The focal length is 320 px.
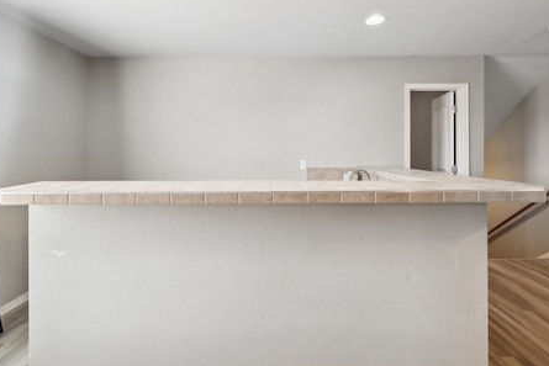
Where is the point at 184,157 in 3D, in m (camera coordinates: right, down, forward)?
(-1.02, -0.31, 3.66)

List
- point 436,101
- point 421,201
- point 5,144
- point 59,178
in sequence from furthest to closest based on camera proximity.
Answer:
point 436,101
point 59,178
point 5,144
point 421,201

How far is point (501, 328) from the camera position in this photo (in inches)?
89.9

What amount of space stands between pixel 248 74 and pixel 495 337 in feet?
10.3

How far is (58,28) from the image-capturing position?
8.77 feet

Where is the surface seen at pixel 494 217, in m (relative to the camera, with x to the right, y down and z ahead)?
(3.27, 0.49, 4.84)

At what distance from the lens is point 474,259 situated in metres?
1.52

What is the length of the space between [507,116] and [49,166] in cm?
538

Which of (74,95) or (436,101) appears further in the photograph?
(436,101)

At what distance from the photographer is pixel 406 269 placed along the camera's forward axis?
1545 millimetres

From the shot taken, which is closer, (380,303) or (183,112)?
(380,303)

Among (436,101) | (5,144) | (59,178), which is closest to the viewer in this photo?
(5,144)

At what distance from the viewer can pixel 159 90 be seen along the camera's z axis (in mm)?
3577

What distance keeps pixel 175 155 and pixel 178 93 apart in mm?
709

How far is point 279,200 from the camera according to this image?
133 cm

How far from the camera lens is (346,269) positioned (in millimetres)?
1550

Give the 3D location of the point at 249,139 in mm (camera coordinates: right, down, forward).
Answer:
(-278, -501, 3623)

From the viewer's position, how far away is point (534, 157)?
3966 millimetres

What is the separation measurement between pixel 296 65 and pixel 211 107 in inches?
42.0

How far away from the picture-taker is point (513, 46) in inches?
122

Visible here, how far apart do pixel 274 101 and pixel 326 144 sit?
2.49 ft

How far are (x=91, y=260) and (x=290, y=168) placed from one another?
2400 millimetres

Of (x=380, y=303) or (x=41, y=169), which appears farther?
(x=41, y=169)
